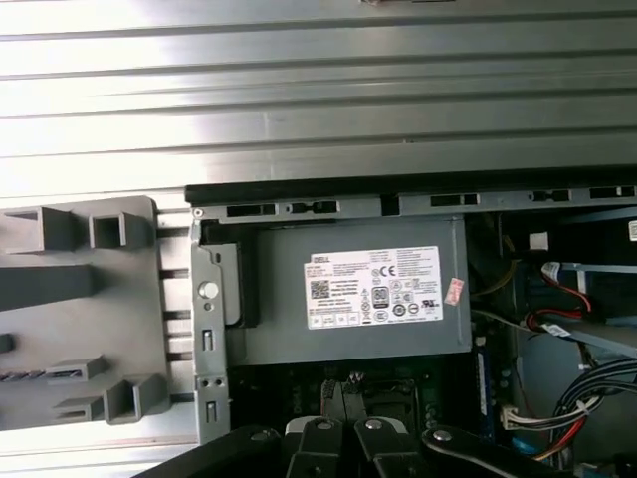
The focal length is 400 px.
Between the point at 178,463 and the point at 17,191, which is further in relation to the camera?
the point at 17,191

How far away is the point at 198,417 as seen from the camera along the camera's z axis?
0.207 meters

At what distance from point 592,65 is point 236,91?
1.163 feet

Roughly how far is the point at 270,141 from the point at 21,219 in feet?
0.808

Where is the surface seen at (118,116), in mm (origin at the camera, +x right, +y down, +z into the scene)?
(-193, -125, 381)

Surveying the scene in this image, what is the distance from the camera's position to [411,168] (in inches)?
15.10

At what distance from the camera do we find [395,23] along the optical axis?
15.28 inches

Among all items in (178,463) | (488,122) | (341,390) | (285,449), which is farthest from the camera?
(488,122)

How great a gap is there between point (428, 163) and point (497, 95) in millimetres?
98

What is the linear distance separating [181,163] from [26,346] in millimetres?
224

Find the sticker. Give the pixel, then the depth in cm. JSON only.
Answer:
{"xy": [374, 289], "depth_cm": 22.6}

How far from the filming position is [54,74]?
1.250 ft

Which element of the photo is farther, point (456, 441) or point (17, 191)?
point (17, 191)

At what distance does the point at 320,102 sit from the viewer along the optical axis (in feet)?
1.262

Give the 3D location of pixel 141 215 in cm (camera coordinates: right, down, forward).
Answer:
(-16.7, -2.7, 37.4)

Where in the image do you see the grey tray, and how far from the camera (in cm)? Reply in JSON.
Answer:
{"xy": [91, 319], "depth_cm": 36.8}

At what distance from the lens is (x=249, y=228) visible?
0.220 meters

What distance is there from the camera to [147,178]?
37.9 centimetres

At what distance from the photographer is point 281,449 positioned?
109 mm
